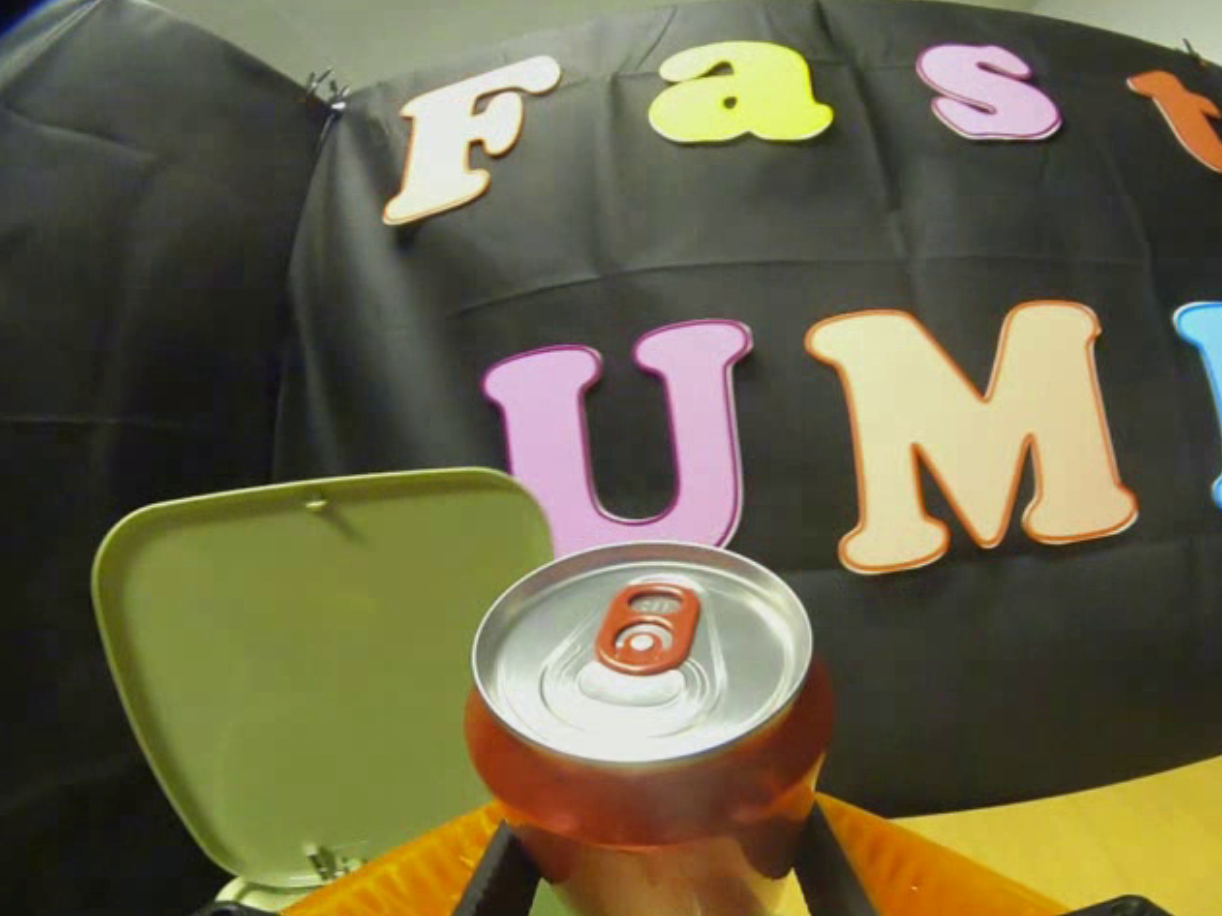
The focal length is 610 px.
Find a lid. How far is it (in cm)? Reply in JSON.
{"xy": [647, 643], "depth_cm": 9.7}
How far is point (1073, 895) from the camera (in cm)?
34.9
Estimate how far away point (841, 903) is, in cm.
9.1
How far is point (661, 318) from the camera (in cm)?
59.8
